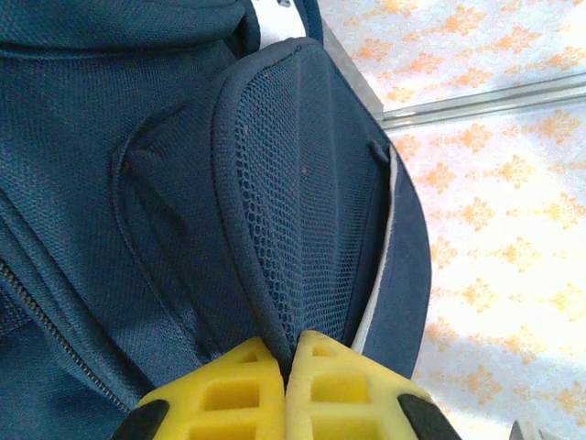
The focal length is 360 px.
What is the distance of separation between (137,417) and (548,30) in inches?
25.42

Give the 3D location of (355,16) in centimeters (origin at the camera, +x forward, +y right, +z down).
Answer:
(48.6, 9.1, -27.7)

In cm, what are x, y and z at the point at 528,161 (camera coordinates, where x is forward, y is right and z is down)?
(61.0, 41.1, -10.1)

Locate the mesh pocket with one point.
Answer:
(302,202)

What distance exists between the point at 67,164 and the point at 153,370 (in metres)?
0.071

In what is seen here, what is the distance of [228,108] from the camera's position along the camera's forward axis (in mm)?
87

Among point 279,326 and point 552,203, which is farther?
point 552,203

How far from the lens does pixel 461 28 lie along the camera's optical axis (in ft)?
1.630

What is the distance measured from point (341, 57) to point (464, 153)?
306mm

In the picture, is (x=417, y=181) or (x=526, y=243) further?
(x=417, y=181)

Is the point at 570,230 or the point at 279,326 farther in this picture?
the point at 570,230

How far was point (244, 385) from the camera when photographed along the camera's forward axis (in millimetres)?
71

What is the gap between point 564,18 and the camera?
46.8 cm

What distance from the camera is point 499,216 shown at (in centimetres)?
61.9

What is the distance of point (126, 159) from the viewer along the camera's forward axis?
4.83 inches

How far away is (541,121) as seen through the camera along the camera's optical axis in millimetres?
611

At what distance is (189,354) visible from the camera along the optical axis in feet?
0.397

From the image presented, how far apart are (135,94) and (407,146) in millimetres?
682
